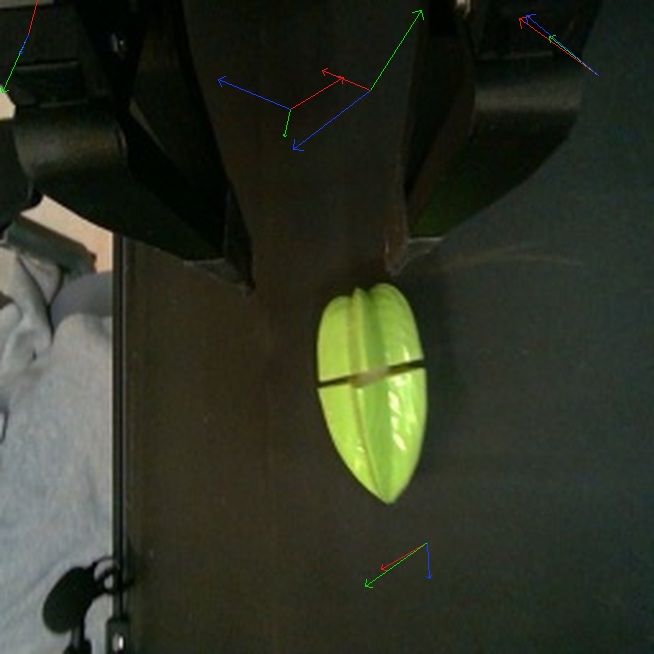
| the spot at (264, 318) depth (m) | 0.238 |
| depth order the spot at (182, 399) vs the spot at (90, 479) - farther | spot at (90, 479) |
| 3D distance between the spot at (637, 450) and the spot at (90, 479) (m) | 0.432 |
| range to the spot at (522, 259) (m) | 0.196 |
